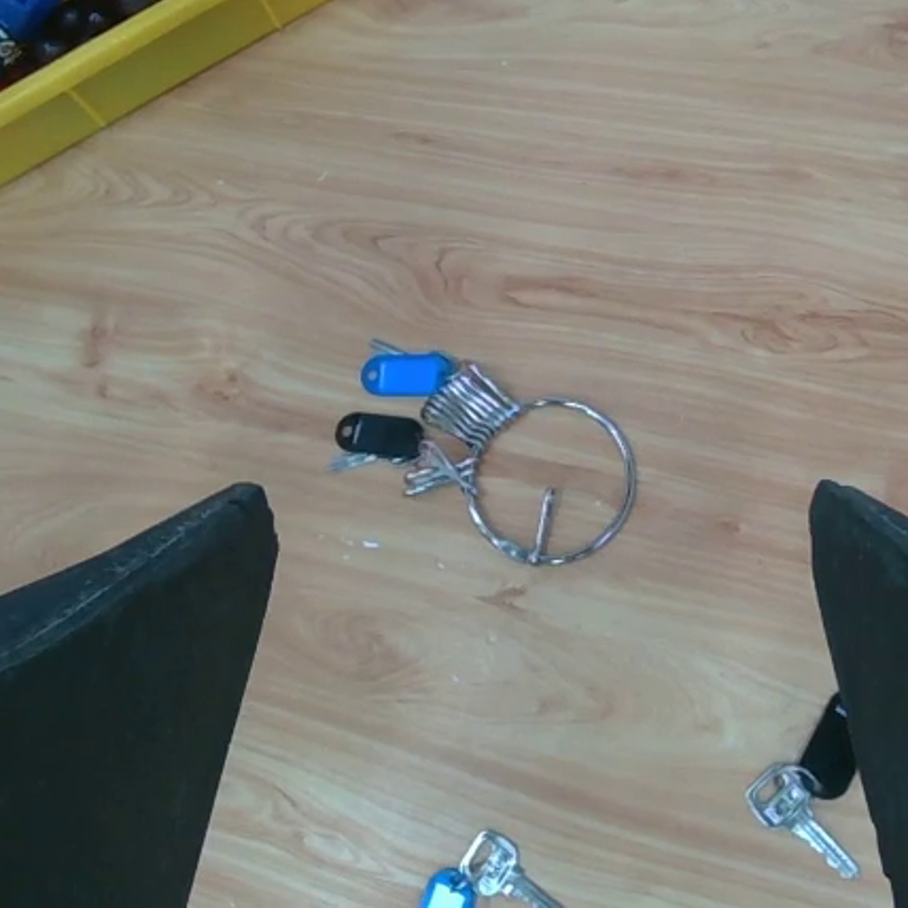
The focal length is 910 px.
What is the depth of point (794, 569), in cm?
42.0
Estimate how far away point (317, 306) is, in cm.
50.4
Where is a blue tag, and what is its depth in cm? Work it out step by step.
Pixel: (397, 376)
Edges: (361, 374), (450, 374)
Size in the image = 450 − 361 = 89 px
Physical size ≈ 4.9 cm
Depth = focal length × physical size ÷ size in the image = 910 × 4.9 ÷ 89 = 50.1 cm
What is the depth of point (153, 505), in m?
0.482
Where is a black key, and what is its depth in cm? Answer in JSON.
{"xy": [380, 435], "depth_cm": 46.9}
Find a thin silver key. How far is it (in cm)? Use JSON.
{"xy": [779, 796], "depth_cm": 38.9}
